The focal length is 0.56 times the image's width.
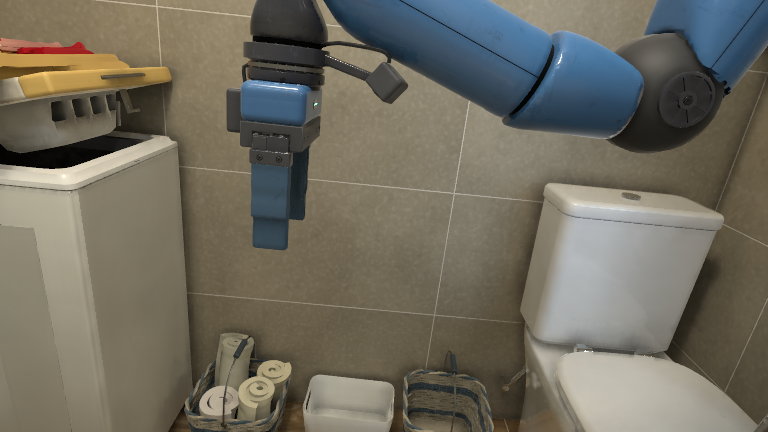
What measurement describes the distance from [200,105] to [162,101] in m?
0.093

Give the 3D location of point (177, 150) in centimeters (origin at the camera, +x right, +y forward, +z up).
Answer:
(-51.8, 109.4, 16.4)

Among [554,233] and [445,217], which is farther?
[445,217]

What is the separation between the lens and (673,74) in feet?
1.063

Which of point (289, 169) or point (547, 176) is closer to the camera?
point (289, 169)

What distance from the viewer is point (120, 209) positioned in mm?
870

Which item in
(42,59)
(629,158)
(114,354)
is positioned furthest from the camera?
(629,158)

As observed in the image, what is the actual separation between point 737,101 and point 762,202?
252mm

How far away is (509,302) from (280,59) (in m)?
1.093

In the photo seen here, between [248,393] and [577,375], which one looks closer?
[577,375]

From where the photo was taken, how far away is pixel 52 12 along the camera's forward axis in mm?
1007

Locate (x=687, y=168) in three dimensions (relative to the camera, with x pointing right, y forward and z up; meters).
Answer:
(0.781, 1.122, 0.122)

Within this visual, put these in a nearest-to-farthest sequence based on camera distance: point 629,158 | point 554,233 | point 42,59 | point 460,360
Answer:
1. point 42,59
2. point 554,233
3. point 629,158
4. point 460,360

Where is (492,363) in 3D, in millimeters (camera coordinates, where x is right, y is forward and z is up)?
(332, 1334, -451)

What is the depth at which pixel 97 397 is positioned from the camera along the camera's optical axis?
2.866ft

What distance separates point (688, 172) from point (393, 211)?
0.768m

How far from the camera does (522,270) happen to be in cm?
122.5

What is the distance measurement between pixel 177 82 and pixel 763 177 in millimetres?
1414

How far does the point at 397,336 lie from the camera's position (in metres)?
1.303

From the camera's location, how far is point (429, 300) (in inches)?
49.60

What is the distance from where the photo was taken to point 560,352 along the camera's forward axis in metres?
1.085

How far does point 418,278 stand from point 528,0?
747 millimetres

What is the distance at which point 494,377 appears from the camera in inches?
53.21
